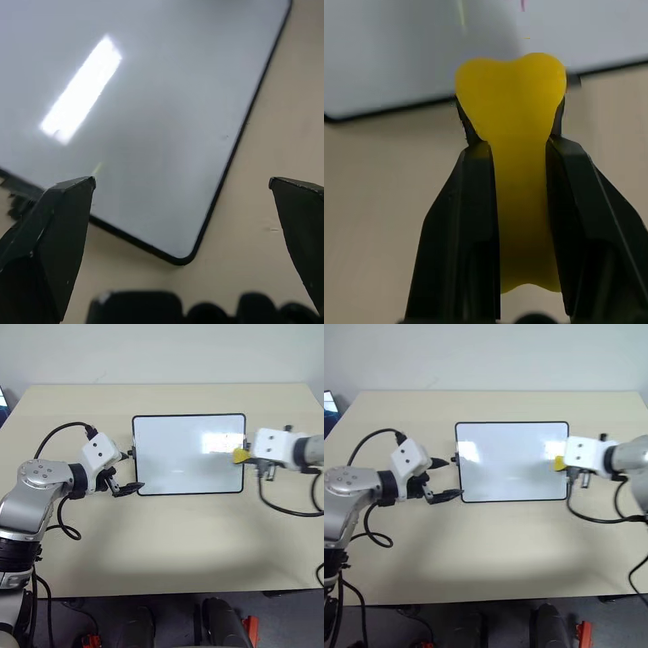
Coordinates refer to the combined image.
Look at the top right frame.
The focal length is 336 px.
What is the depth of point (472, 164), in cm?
7.5
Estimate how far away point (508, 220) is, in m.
0.08
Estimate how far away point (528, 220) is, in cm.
8.2
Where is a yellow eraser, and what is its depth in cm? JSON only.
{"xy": [513, 107], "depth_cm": 9.8}
